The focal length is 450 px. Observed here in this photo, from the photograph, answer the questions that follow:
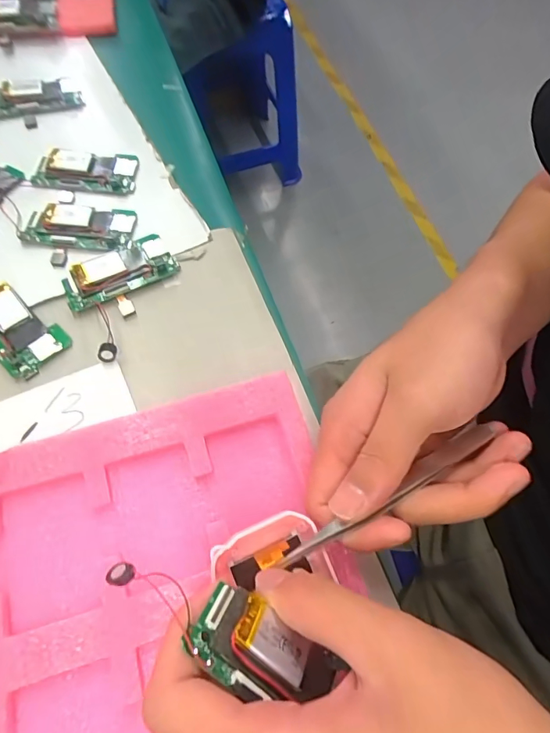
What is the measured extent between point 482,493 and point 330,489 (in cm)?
6.7

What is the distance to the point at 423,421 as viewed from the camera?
194mm

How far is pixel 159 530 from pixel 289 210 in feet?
4.338

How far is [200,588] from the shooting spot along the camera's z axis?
21.5 cm

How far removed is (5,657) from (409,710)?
0.172 m

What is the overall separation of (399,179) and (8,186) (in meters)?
1.305

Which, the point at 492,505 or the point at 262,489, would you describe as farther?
the point at 262,489

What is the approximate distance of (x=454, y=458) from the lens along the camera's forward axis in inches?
8.33

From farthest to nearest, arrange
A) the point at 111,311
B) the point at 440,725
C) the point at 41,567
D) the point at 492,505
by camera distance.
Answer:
the point at 111,311 → the point at 41,567 → the point at 492,505 → the point at 440,725

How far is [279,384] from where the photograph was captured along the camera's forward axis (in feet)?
0.850

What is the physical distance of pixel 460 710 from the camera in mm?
132

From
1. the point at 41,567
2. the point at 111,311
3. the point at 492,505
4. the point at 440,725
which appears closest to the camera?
the point at 440,725

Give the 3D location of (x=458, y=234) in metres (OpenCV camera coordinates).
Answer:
(0.542, -0.388, 1.321)

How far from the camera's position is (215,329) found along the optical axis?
11.73 inches

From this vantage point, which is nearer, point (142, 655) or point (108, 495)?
point (142, 655)

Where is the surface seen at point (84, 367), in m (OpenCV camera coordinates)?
(-0.116, 0.001, 0.273)

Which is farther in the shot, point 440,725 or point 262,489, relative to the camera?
point 262,489

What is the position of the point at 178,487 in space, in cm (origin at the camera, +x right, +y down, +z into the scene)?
(-5.2, 6.5, 24.2)

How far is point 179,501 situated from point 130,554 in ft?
0.112

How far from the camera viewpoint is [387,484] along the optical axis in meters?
0.197

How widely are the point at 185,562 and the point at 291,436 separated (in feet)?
0.275

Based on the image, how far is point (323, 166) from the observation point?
1.373m

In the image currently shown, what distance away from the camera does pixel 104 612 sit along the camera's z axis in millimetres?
210
